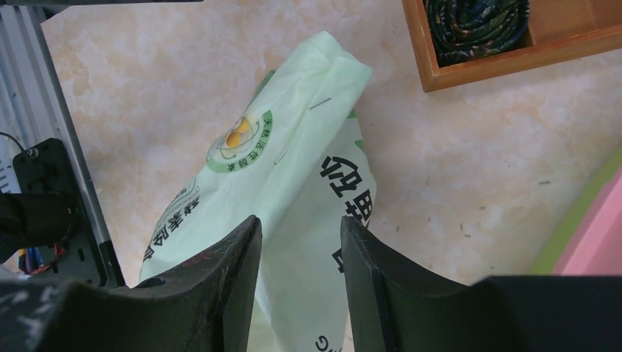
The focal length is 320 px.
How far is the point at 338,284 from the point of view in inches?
7.05

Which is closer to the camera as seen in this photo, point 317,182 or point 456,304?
point 456,304

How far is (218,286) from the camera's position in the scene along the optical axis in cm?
7.9

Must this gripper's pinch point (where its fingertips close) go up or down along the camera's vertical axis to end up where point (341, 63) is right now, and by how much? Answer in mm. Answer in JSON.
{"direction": "up", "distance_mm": 79}

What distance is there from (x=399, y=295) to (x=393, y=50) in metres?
0.331

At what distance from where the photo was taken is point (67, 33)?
416 mm

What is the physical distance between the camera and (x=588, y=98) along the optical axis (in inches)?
12.14

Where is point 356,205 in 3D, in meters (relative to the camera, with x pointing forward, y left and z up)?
(0.204, -0.029, -0.018)

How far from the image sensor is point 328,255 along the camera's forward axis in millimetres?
182

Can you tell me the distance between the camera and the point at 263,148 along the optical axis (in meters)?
0.168

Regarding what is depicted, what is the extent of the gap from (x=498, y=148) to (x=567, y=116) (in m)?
0.071

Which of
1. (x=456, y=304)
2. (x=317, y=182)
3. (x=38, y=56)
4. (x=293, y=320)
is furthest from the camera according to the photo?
(x=38, y=56)

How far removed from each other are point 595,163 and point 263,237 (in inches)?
13.15

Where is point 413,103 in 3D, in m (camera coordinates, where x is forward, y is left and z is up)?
(0.336, -0.108, 0.079)

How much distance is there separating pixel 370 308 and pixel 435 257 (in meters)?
0.264

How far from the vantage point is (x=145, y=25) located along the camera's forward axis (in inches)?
15.63

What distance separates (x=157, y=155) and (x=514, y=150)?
0.397 m

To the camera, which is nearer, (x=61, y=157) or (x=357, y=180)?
(x=357, y=180)

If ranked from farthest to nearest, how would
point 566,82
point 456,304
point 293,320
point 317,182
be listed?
point 566,82 > point 317,182 > point 293,320 > point 456,304

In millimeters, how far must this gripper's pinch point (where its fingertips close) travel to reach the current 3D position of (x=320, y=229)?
39

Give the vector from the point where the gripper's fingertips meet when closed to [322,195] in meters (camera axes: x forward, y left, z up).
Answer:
(0.045, -0.011, 0.010)

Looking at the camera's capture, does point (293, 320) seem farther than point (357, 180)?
No

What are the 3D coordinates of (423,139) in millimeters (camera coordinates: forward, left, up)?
(332, -118, 40)

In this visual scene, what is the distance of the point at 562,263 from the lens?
0.746 feet

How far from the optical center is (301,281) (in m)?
0.169

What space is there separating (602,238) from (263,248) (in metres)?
0.236

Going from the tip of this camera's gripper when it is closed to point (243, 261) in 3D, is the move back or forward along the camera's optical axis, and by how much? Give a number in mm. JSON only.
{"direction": "back", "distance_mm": 41}
